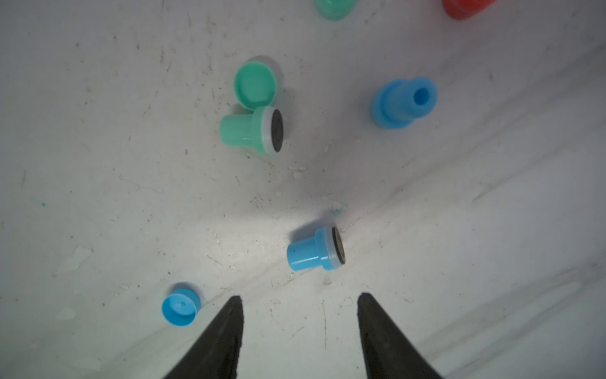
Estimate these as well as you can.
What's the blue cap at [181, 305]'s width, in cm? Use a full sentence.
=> The true width of the blue cap at [181, 305] is 2.5 cm.
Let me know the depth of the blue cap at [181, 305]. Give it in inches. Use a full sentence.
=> The depth of the blue cap at [181, 305] is 6.5 in.
